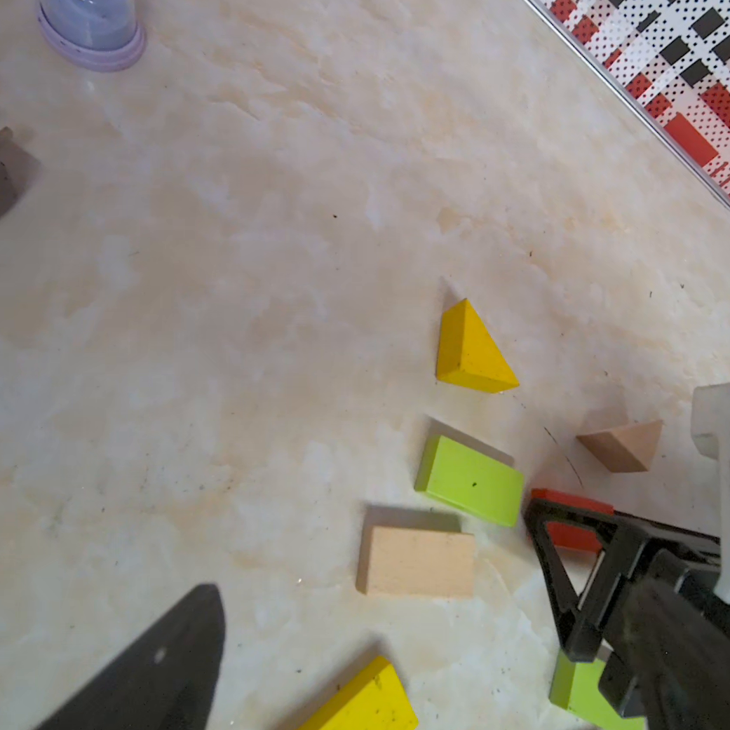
**If the tan wedge at pixel (623, 444) were exchanged with the lime block at pixel (469, 479), would the tan wedge at pixel (623, 444) have to travel rightward in the camera's view?**
No.

**If you read the photo like a line of Hebrew text, does the tan wedge at pixel (623, 444) come before or after the middle?**
Before.

**Scrolling through this picture from its upper end, which of the lime block at pixel (469, 479) or the yellow wedge at pixel (472, 353) do you come across first?**
The yellow wedge.

